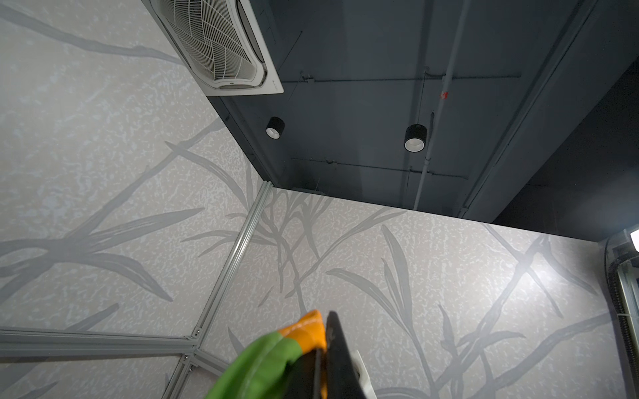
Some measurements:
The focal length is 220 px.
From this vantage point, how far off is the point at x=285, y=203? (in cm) The point at x=285, y=203 sits about 88.3 cm away.
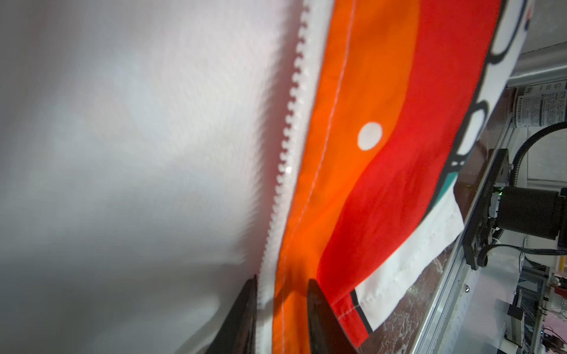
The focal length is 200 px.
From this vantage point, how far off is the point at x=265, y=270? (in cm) The point at x=265, y=270 sits about 8.1 cm away.
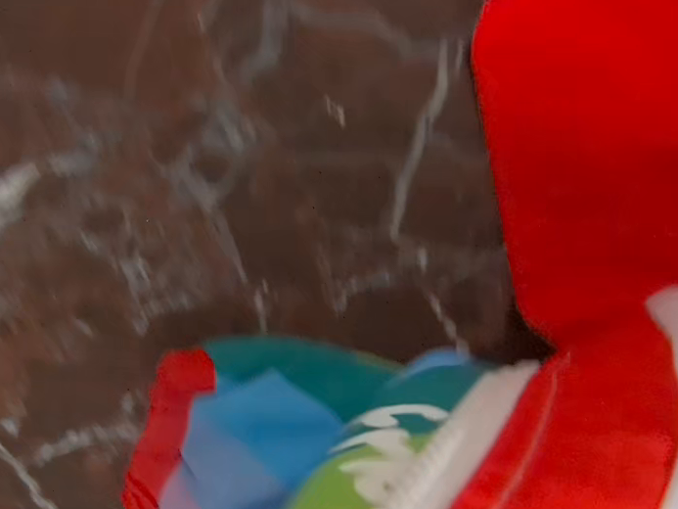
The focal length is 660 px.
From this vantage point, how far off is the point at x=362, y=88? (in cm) The point at x=362, y=88 sits about 31.6 cm away.
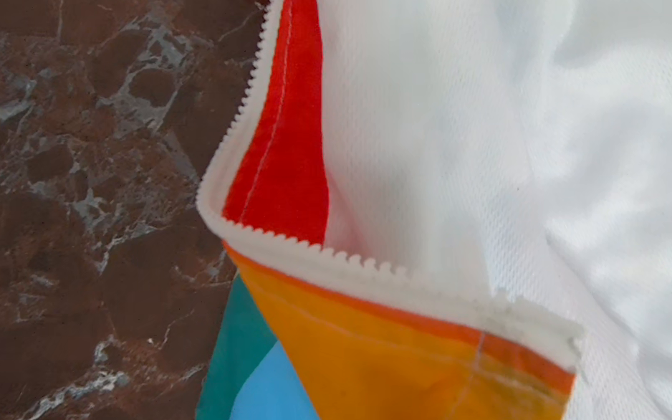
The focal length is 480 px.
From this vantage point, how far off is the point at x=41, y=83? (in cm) The point at x=41, y=83 sits about 24.6 cm away.
